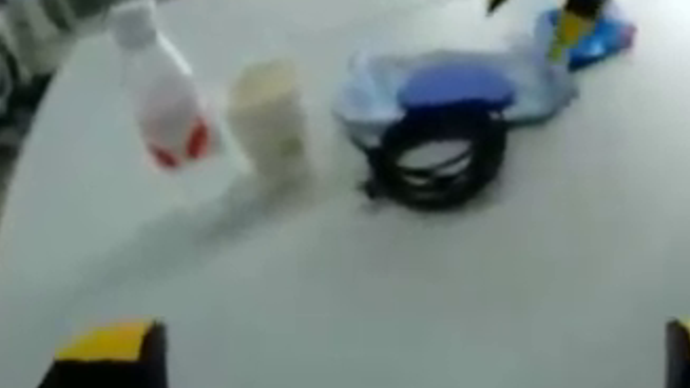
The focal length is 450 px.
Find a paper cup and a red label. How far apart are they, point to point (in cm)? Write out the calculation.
Paper cup: pixel (271, 121), depth ≈ 31.1 cm
Red label: pixel (195, 138), depth ≈ 28.2 cm
Offset across the image ≈ 4.9 cm
Depth offset = 31.1 - 28.2 = 2.9 cm
Total distance = √(offset across the image² + depth offset²) = √(4.9² + 2.9²) = 5.7 cm
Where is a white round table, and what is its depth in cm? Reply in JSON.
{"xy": [351, 361], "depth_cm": 22.8}
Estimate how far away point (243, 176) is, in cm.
37.1
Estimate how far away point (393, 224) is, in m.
0.310
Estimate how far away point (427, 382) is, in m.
0.214
